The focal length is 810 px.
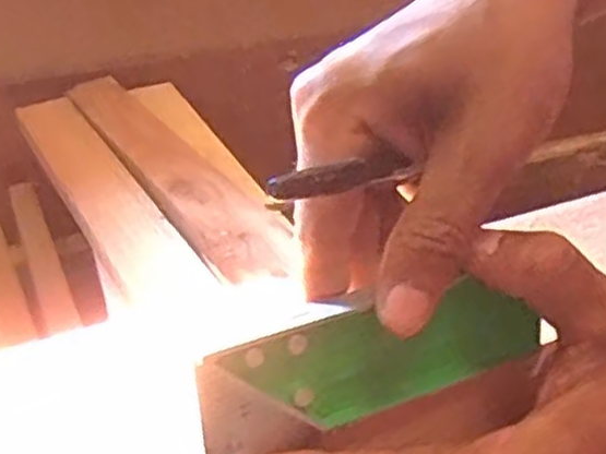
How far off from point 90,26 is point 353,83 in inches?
54.60

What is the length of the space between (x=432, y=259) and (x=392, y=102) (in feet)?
0.160

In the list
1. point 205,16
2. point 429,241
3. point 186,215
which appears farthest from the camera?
point 205,16

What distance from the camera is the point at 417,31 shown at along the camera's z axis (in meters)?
0.246

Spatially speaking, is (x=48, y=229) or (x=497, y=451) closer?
(x=497, y=451)

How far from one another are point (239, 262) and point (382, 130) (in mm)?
548

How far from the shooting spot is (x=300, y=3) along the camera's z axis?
6.215 feet

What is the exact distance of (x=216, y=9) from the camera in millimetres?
1794

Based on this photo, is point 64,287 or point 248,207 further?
point 64,287

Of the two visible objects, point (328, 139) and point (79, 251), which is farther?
point (79, 251)

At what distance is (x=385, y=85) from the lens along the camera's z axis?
0.800 feet

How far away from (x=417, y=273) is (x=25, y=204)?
98.3 centimetres

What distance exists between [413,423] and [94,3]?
4.880ft

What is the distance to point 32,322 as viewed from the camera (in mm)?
1059

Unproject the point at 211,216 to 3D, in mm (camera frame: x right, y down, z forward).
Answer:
(-98, -11, 865)

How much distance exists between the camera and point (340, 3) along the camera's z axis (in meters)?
1.914

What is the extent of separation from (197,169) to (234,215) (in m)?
0.122

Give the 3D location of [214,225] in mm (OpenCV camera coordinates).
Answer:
(-93, -2, 847)

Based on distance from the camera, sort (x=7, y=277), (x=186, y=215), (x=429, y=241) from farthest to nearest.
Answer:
(x=7, y=277) → (x=186, y=215) → (x=429, y=241)

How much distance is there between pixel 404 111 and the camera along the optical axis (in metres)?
0.246

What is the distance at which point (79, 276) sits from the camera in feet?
3.725

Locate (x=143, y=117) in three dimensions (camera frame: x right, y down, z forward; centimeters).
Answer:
(-22.3, -15.3, 112.2)

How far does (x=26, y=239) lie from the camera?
1.094 meters
